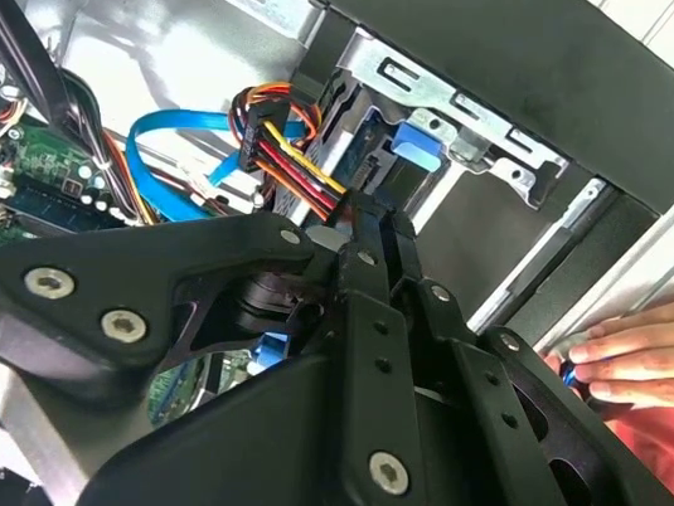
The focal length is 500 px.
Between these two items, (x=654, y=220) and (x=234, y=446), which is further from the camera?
(x=654, y=220)

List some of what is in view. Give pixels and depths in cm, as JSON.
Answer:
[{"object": "blue bracket", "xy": [422, 159], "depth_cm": 16.5}]

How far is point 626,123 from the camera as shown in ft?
0.495

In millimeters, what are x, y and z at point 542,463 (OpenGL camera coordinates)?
(32, -33, -76)

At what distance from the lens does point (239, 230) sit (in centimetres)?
10.1

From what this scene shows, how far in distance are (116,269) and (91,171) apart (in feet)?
0.854

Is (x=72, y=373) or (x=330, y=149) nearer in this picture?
(x=72, y=373)

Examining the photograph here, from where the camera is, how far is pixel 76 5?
225mm

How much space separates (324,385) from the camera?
82 mm

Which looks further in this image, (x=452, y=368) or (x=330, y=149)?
(x=330, y=149)

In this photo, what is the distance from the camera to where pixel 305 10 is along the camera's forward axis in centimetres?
13.4

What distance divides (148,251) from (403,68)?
0.094 m

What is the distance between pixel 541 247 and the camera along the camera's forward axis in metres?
0.180

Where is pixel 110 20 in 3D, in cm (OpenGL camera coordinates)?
(-12.9, 13.2, -28.2)

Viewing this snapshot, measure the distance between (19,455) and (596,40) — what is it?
0.162 m

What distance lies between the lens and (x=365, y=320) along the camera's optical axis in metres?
0.091

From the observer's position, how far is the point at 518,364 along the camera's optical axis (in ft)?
0.366
